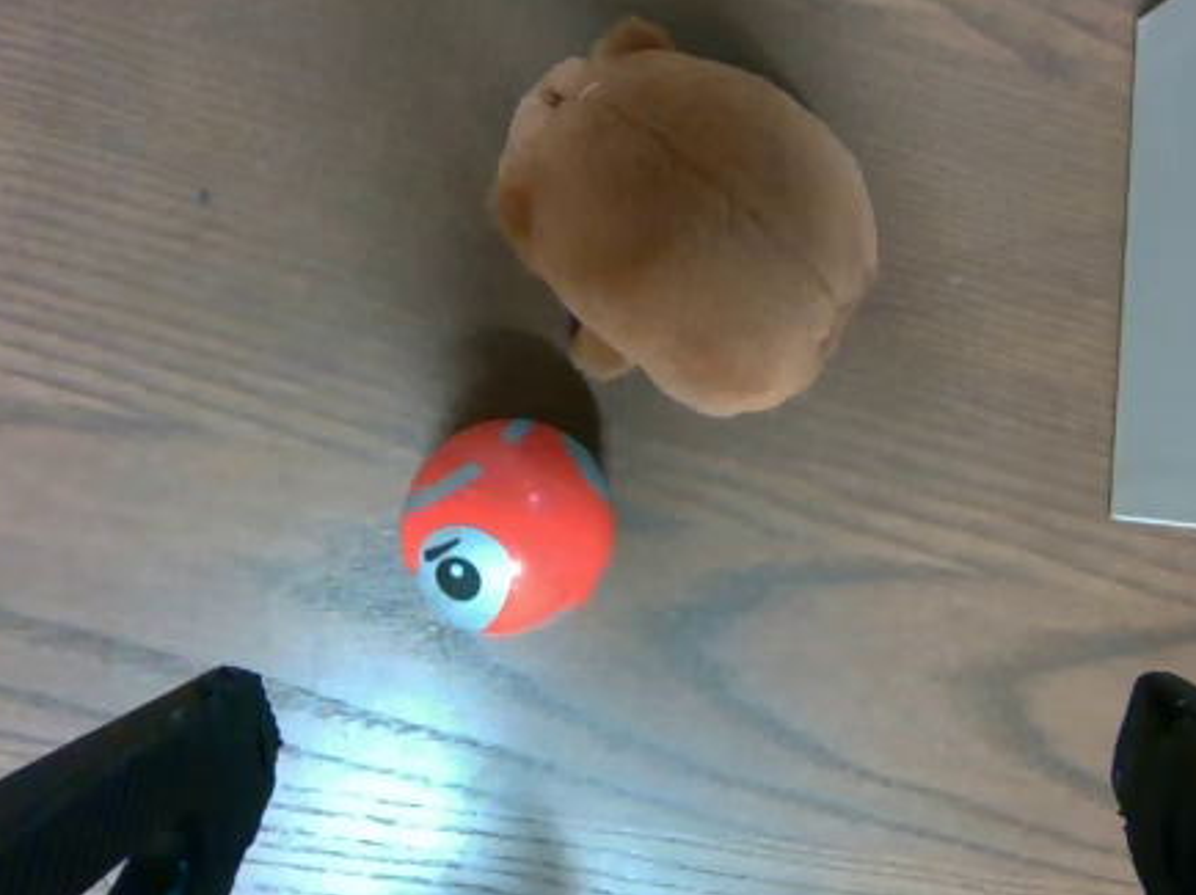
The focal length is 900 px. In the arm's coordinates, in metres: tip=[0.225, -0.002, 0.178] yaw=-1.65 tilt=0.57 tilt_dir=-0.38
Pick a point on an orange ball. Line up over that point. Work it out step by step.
Orange ball: pixel (505, 521)
Spot straight below the gripper: (575, 576)
Gap right in the picture ≈ -0.018 m
Gap up in the picture ≈ 0.015 m
Picture right, in the arm's axes = (cos(yaw), sin(yaw)) = (cos(-1.65), sin(-1.65)) = (-0.079, -0.997)
Picture up, in the arm's axes = (-sin(yaw), cos(yaw)) = (0.997, -0.079)
Move = gap right × picture right + gap up × picture up = -0.018 × (-0.079, -0.997) + 0.015 × (0.997, -0.079) = (0.016, 0.017) m
New position = tip + move = (0.225, -0.002) + (0.016, 0.017) = (0.241, 0.015) m
Length of the move = √(0.016² + 0.017²) = 0.023 m
Already lined up (within 0.02 m)? 0.023 ≥ 0.02, so no
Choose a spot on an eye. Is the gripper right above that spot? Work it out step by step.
Eye: pixel (464, 557)
Spot straight below the gripper: (575, 576)
Gap right in the picture ≈ -0.029 m
Gap up in the picture ≈ 0.006 m
Picture right, in the arm's axes = (cos(yaw), sin(yaw)) = (cos(-1.65), sin(-1.65)) = (-0.079, -0.997)
Picture up, in the arm's axes = (-sin(yaw), cos(yaw)) = (0.997, -0.079)
Move = gap right × picture right + gap up × picture up = -0.029 × (-0.079, -0.997) + 0.006 × (0.997, -0.079) = (0.008, 0.028) m
New position = tip + move = (0.225, -0.002) + (0.008, 0.028) = (0.233, 0.026) m
Length of the move = √(0.008² + 0.028²) = 0.029 m
Lined up (within 0.02 m)? 0.029 ≥ 0.02, so no
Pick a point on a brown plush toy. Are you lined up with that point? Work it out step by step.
Brown plush toy: pixel (684, 205)
Spot straight below the gripper: (575, 576)
Gap right in the picture ≈ 0.022 m
Gap up in the picture ≈ 0.092 m
Picture right, in the arm's axes = (cos(yaw), sin(yaw)) = (cos(-1.65), sin(-1.65)) = (-0.079, -0.997)
Picture up, in the arm's axes = (-sin(yaw), cos(yaw)) = (0.997, -0.079)
Move = gap right × picture right + gap up × picture up = 0.022 × (-0.079, -0.997) + 0.092 × (0.997, -0.079) = (0.090, -0.029) m
New position = tip + move = (0.225, -0.002) + (0.090, -0.029) = (0.315, -0.031) m
Length of the move = √(0.090² + (-0.029)²) = 0.095 m
Lined up (within 0.02 m)? 0.095 ≥ 0.02, so no
